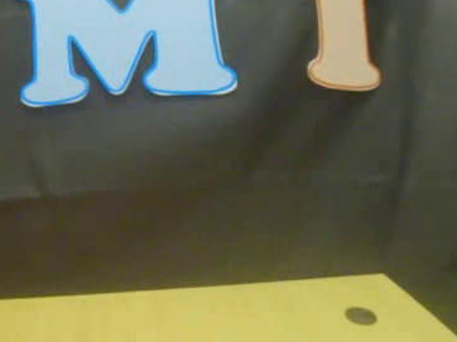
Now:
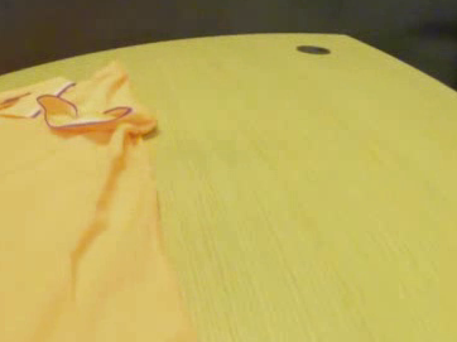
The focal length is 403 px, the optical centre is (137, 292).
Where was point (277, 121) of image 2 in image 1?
out of view
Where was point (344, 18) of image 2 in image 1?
[388, 255]
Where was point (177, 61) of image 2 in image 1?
[233, 331]
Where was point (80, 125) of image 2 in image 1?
out of view
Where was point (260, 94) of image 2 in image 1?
out of view
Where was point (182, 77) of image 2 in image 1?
out of view
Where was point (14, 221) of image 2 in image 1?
out of view
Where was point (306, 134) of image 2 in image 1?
out of view
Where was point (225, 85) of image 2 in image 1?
out of view
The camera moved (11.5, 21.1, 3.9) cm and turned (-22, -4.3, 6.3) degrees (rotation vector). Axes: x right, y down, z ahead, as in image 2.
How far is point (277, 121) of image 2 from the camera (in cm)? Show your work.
Same point in image 1: out of view, so can't triangulate
Depth ≈ 32.7 cm
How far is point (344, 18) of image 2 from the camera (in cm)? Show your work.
Same point in image 1: (388, 255)
Lens distortion: too large to triangulate
Depth ≈ 50.6 cm
